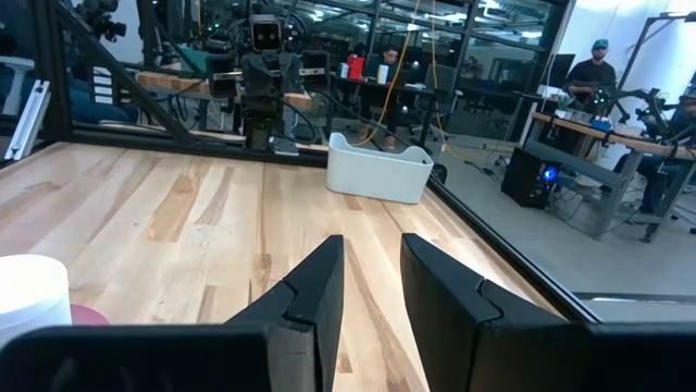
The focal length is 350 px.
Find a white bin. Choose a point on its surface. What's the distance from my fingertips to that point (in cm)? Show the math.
Where the fingertips would meet: pixel (382, 256), depth ≈ 10.9 cm
White bin: pixel (368, 173), depth ≈ 63.5 cm
Ahead = object depth − fingertip depth = 63.5 − 10.9 = 52.6 cm
Right of the fingertips ≈ 2.5 cm
Down from the fingertips ≈ -5.9 cm
Distance = √(ahead² + right² + down²) = √(52.6² + 2.5² + (-5.9)²) = 53.0 cm
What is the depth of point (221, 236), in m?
0.45
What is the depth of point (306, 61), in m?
0.56
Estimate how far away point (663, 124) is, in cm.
279.9
